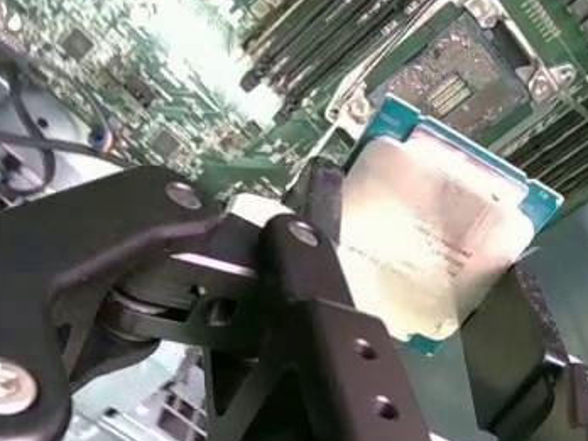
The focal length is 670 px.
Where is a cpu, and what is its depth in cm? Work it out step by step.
Pixel: (438, 218)
Edge pixels: (343, 183), (497, 278)
Apparent size = √((497 - 343)² + (278 - 183)²) = 181 px
Actual size ≈ 4.3 cm
Depth = focal length · actual size / apparent size = 670 · 4.3 / 181 = 15.9 cm
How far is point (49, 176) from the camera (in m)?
0.332
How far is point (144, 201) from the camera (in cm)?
10.2
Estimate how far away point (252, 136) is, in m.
0.331
